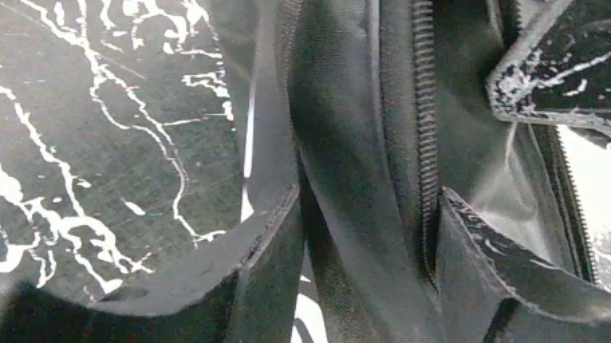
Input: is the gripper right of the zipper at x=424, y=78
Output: no
